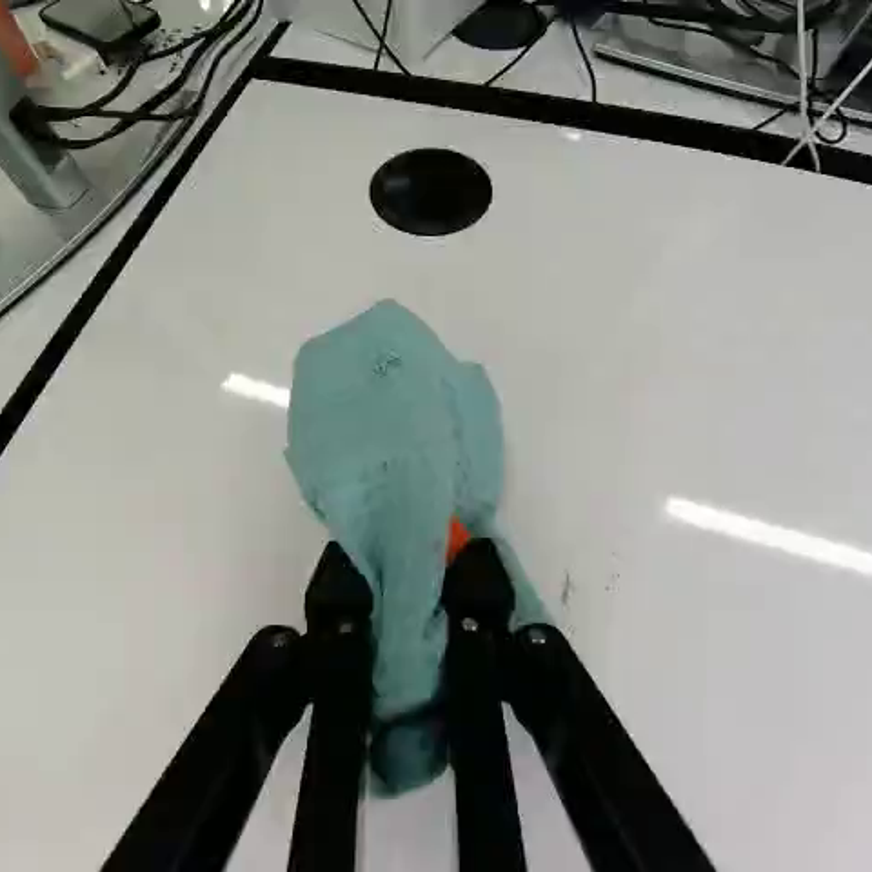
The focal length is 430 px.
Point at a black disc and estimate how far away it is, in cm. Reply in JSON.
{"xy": [429, 191], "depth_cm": 30.2}
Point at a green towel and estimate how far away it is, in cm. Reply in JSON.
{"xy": [396, 436], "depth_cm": 13.5}
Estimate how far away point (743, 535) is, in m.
0.210
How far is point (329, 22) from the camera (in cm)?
35.1
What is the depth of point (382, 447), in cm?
13.4
